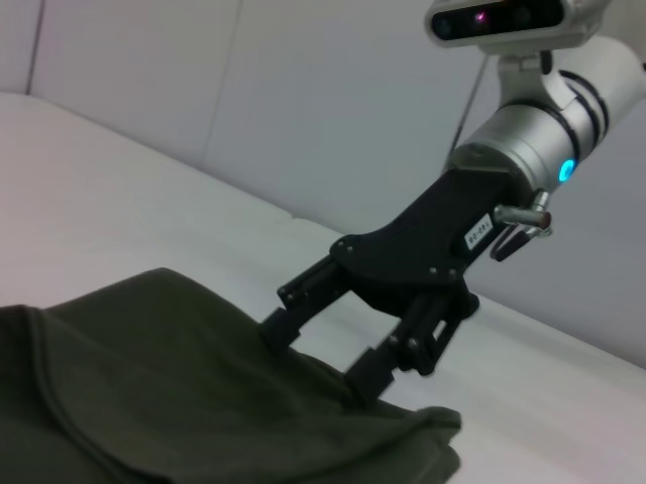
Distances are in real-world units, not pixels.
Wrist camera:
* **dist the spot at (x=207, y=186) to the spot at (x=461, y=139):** 38.4 cm
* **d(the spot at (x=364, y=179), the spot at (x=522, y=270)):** 25.5 cm
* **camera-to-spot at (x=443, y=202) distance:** 36.0 cm
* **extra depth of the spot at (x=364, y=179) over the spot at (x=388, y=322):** 26.9 cm
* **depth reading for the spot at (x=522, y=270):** 82.4 cm
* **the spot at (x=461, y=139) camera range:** 83.5 cm
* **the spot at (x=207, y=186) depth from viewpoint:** 94.5 cm
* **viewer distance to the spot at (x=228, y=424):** 38.1 cm
